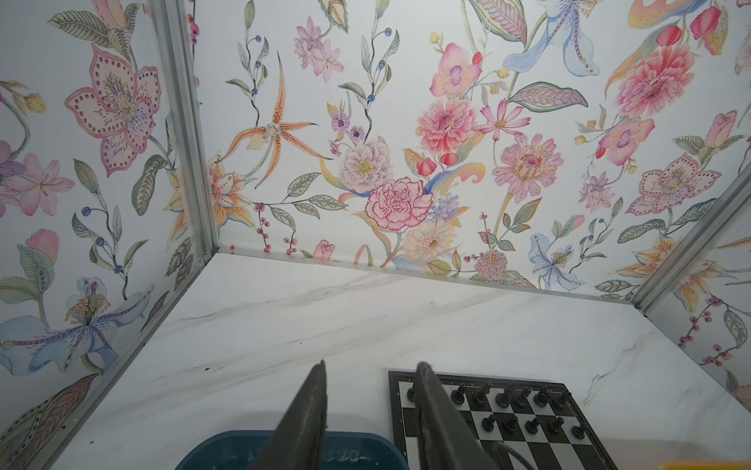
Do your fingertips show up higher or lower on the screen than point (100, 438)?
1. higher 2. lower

1

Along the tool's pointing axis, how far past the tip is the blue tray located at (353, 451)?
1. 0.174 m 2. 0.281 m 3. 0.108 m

3

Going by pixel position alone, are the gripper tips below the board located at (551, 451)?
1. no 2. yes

1

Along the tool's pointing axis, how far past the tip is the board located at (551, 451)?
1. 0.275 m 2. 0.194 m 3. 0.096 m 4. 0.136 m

4

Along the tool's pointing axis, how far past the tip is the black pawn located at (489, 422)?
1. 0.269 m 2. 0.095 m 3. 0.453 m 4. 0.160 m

4

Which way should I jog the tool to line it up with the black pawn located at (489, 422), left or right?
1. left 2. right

2

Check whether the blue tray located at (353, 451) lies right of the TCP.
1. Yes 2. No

2

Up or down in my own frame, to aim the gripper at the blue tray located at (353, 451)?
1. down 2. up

1

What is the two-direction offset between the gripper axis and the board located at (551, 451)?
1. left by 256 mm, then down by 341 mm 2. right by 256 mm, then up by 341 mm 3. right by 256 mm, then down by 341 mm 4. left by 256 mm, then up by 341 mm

3

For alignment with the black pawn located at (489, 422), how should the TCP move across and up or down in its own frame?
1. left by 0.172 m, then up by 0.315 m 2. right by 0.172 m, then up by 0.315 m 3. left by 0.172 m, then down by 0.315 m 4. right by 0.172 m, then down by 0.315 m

4

